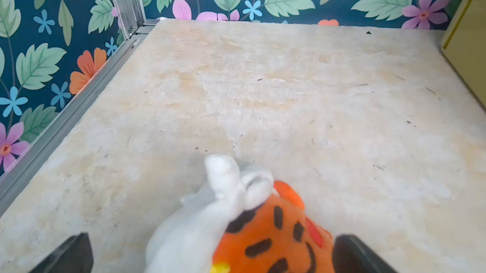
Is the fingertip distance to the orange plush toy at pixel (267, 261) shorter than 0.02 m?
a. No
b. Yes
a
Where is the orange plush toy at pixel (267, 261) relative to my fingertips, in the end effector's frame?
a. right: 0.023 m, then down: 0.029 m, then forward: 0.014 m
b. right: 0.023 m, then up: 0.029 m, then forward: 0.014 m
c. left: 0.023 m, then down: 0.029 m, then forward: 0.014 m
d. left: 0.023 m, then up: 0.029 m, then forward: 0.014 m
a
